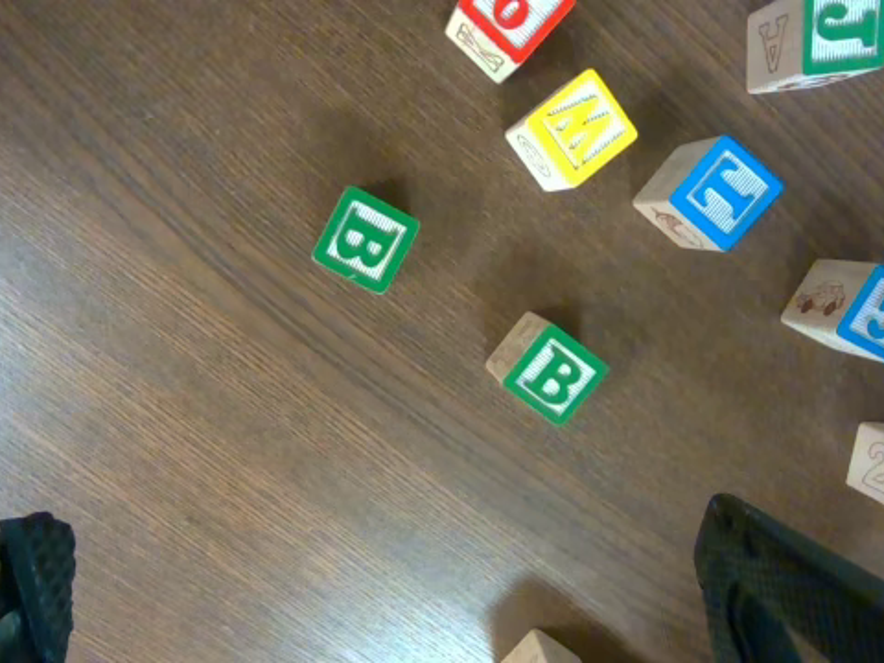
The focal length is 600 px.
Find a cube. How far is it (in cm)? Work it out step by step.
Position in the image: (864, 310)
Edge pixels: (841, 350), (883, 266)
Apparent span = √((883 - 841)² + (350 - 266)²) = 94 px
Real span ≈ 3.4 cm
Distance = focal length · real span / apparent span = 600 · 3.4 / 94 = 21.7 cm
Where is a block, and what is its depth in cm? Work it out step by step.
Position in the image: (711, 190)
Edge pixels: (668, 158), (747, 229)
Apparent span = √((747 - 668)² + (229 - 158)²) = 106 px
Real span ≈ 4.0 cm
Distance = focal length · real span / apparent span = 600 · 4.0 / 106 = 22.6 cm
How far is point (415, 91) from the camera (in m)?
0.237
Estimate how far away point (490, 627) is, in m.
0.279
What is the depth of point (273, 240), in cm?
24.7
